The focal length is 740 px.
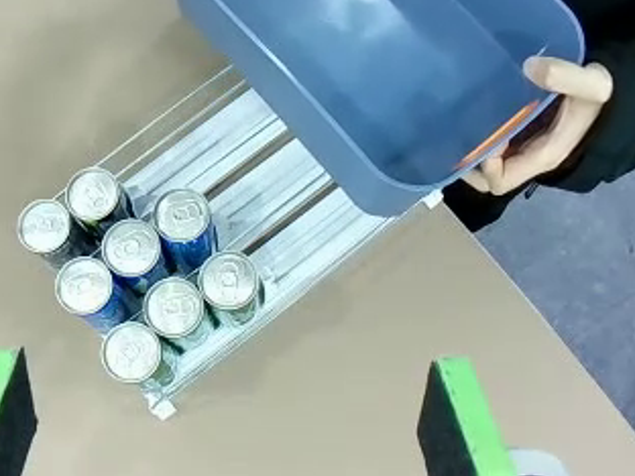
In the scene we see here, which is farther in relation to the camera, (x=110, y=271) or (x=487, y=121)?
(x=110, y=271)

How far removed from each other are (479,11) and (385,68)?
89 millimetres

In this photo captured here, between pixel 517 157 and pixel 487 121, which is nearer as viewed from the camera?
pixel 517 157

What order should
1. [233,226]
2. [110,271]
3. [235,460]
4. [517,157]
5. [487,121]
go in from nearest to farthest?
[517,157], [487,121], [110,271], [235,460], [233,226]

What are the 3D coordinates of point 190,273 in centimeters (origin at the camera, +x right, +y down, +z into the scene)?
(-12.2, 3.5, 70.1)

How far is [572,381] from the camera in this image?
2.492 ft

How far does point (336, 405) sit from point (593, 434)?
28.5 centimetres

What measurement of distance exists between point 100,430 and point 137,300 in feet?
0.49

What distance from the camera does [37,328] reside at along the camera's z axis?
0.74 m

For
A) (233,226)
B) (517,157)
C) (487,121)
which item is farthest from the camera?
(233,226)

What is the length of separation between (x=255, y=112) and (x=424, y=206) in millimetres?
214

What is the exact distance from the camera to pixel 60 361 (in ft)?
2.41

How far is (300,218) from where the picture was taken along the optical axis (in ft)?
2.56

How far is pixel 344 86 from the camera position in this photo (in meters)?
0.55

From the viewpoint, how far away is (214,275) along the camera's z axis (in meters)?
0.62

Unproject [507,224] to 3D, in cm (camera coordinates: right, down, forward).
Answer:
(46.6, -2.6, 175.3)

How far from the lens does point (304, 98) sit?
1.546 ft

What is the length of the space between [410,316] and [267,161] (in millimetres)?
227

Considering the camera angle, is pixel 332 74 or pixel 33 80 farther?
pixel 33 80

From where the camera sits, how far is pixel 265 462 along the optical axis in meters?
0.72

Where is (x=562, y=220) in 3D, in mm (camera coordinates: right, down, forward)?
(615, -34, 1766)

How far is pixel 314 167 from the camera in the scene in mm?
796
